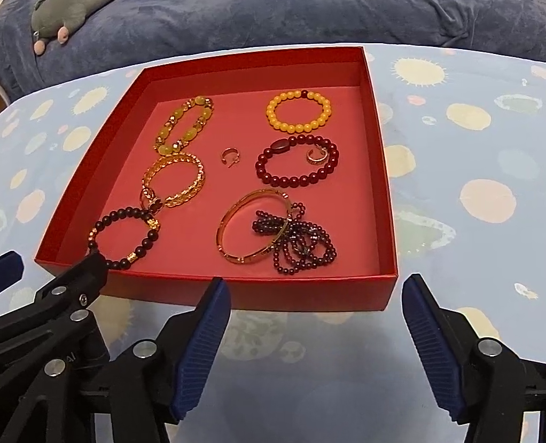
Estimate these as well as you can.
Query: Find the distance between the red tray at <261, 296> and the surface at <395, 105>.
Result: ~23.0 cm
Query: Find the distance between the surface at <123, 187> and the surface at <136, 115>.
Result: ~8.9 cm
Query: Find the distance between the surface at <268, 215> and the surface at <137, 290>.
Result: ~10.3 cm
Query: Find the distance between the surface at <226, 435> and the surface at <371, 100>.
Result: ~25.5 cm
Query: How much further away from here is the surface at <268, 215> than the red tray at <261, 296>?
Result: ~5.3 cm
Query: Please report the distance between the lens and the surface at <395, 105>.
Result: ~29.5 cm
